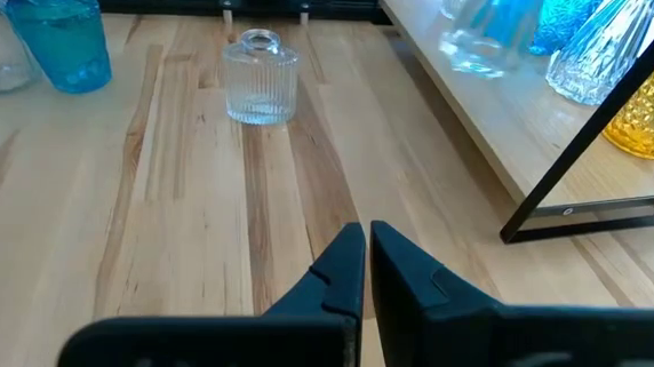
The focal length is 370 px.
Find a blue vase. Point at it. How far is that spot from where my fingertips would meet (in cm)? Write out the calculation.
Where the fingertips would meet: pixel (366, 236), depth ≈ 10.9 cm
Blue vase: pixel (53, 12), depth ≈ 31.7 cm
Forward = object depth - fingertip depth = 31.7 - 10.9 = 20.8 cm
Right of the fingertips ≈ -25.1 cm
Down from the fingertips ≈ -15.8 cm
Distance = √(forward² + right² + down²) = √(20.8² + (-25.1)² + (-15.8)²) = 36.2 cm
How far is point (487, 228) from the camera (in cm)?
31.2
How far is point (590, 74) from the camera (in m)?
0.371
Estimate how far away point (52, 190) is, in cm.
28.4
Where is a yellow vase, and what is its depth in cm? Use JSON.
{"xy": [647, 129], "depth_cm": 32.0}
